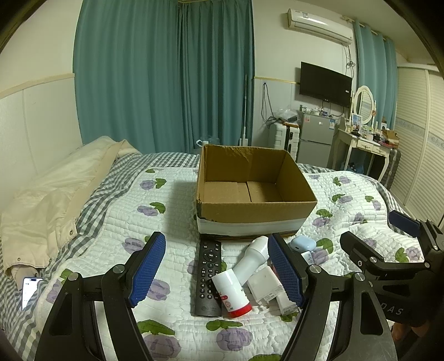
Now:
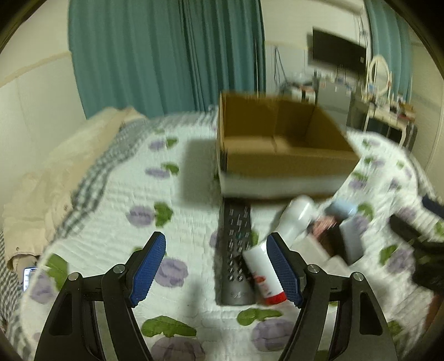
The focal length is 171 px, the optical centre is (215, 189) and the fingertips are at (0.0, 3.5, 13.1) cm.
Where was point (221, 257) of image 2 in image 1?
[195, 281]
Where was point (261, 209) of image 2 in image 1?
[230, 245]
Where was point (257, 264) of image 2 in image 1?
[222, 286]
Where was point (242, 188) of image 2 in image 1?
[213, 230]
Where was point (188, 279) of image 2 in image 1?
[169, 295]
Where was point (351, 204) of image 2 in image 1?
[310, 240]
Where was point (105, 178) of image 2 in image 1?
[104, 210]
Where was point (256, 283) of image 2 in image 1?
[222, 301]
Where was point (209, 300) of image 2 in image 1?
[186, 312]
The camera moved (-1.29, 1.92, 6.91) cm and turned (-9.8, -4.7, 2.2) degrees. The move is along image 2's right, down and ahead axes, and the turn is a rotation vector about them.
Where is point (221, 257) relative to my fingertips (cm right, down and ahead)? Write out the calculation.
In image 1: (195, 281)
Lens distortion: too large to triangulate
Estimated depth ≈ 20.7 cm
Right of the camera ≈ 0.7 cm
Down from the camera ≈ 8.7 cm
From the fingertips = (right, down, depth) - fingertips = (0.7, 8.7, 20.7) - (0.0, 3.5, 13.1) = (0.7, 5.2, 7.6) cm
Between the fingers? no
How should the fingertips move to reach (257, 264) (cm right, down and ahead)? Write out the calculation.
In image 1: (222, 286)
Lens distortion: too large to triangulate
Estimated depth ≈ 16.9 cm
Right of the camera ≈ 4.5 cm
Down from the camera ≈ 8.1 cm
From the fingertips = (right, down, depth) - fingertips = (4.5, 8.1, 16.9) - (0.0, 3.5, 13.1) = (4.5, 4.6, 3.8) cm
Between the fingers? no
